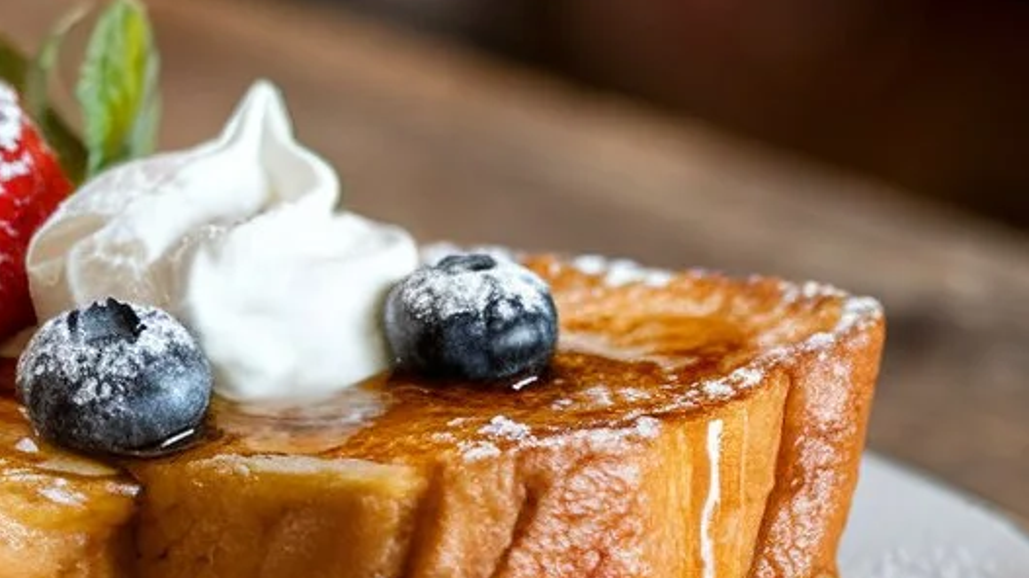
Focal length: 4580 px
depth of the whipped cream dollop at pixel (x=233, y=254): 44.8 centimetres
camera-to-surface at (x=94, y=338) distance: 43.4 centimetres
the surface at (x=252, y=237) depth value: 45.2 centimetres
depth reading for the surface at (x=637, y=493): 43.4 centimetres
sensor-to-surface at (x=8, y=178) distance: 46.1 centimetres
